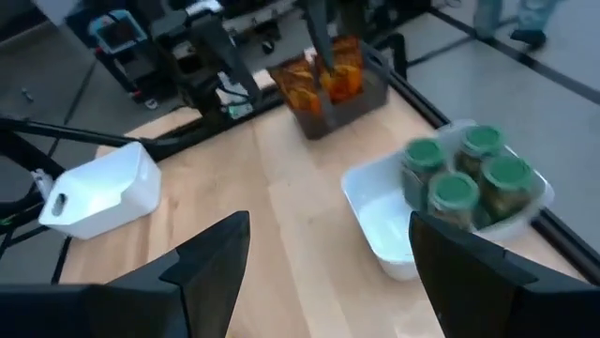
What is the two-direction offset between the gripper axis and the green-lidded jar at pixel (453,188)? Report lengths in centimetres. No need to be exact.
14 cm right and 7 cm down

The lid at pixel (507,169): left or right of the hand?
right

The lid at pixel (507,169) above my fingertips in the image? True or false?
true

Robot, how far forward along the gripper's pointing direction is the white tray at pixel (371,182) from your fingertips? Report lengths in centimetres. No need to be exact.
29 cm

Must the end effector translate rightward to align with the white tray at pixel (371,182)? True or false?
true

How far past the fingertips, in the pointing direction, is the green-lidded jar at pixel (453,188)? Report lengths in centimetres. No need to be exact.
19 cm

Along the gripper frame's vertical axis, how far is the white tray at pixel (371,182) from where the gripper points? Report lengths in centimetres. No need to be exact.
11 cm down

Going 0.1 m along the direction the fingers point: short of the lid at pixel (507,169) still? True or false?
true

